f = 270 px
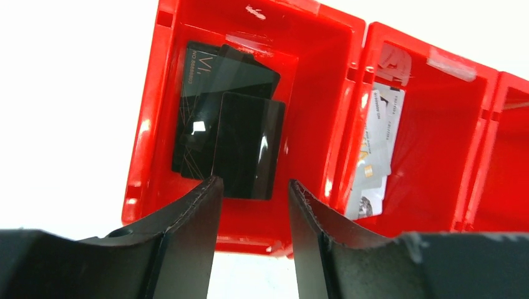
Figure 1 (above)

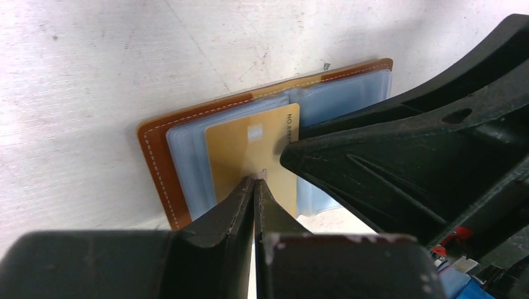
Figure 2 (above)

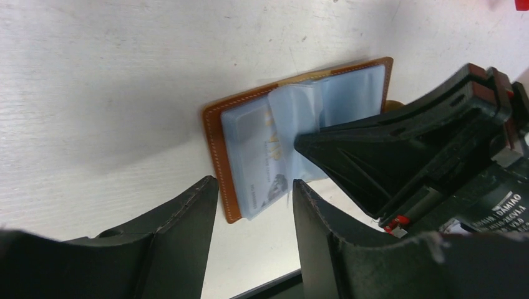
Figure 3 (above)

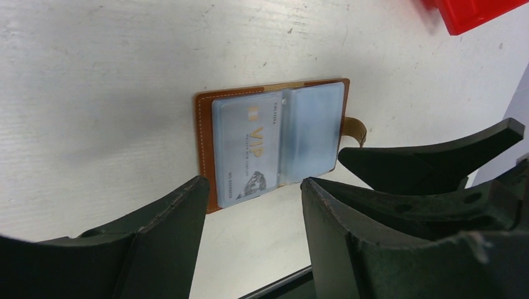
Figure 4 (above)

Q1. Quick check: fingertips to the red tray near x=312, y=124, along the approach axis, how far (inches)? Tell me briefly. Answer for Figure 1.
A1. Around 2.2 inches forward.

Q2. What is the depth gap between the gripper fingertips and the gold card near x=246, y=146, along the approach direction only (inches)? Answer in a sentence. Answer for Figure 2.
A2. That'd be 0.4 inches.

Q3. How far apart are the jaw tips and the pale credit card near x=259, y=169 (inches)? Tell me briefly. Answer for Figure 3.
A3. About 2.2 inches.

